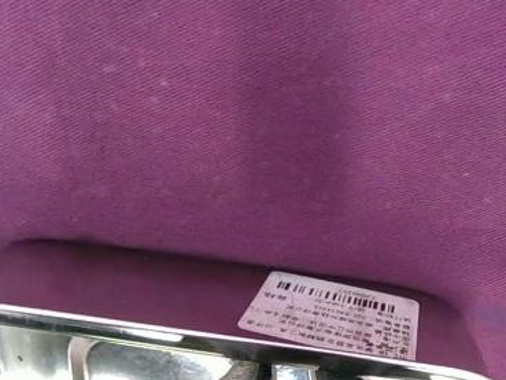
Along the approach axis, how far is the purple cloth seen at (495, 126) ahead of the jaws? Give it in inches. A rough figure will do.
I'd say 1 in.
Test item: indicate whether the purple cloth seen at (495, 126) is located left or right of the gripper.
Right, that's it.
